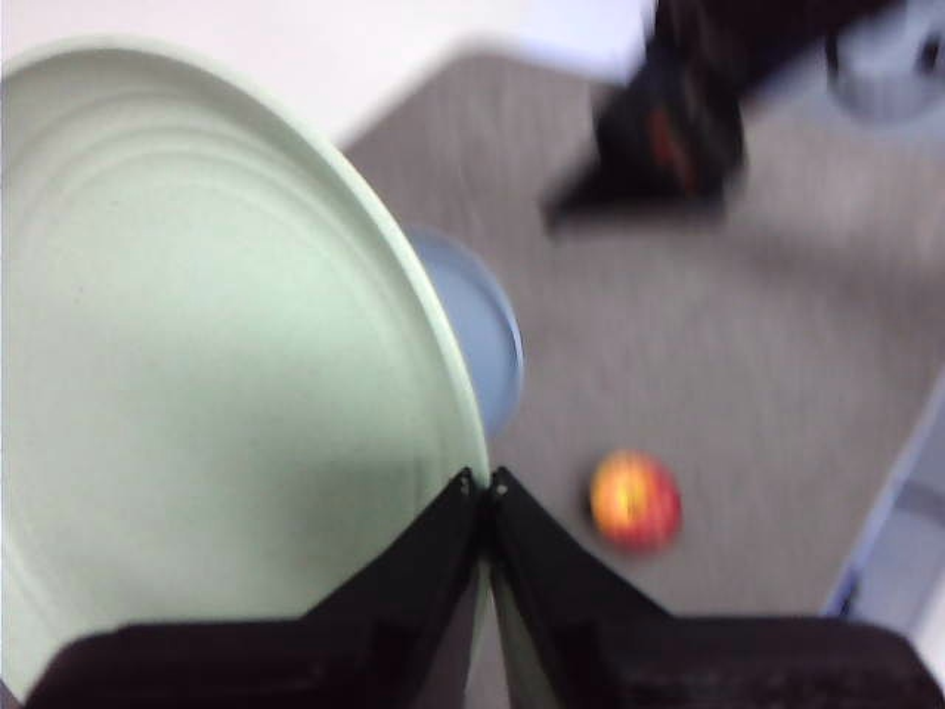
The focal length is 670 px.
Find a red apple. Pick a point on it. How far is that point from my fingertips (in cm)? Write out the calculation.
Where the fingertips would meet: pixel (483, 491), depth ≈ 13.3 cm
Red apple: pixel (635, 501), depth ≈ 52.8 cm
Ahead = object depth − fingertip depth = 52.8 − 13.3 = 39.5 cm
Right of the fingertips ≈ 12.0 cm
Down from the fingertips ≈ 8.8 cm
Straight-line distance = √(ahead² + right² + down²) = √(39.5² + 12.0² + 8.8²) = 42.2 cm
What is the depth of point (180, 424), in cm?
17.0
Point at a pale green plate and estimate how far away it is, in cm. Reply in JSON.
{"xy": [194, 401], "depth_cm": 16.7}
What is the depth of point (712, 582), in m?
0.536
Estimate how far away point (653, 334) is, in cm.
68.1
